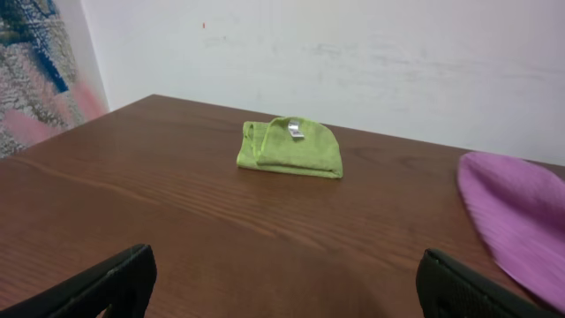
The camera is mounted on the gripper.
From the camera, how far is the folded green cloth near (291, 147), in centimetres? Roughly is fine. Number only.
47
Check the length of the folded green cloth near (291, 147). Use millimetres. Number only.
163
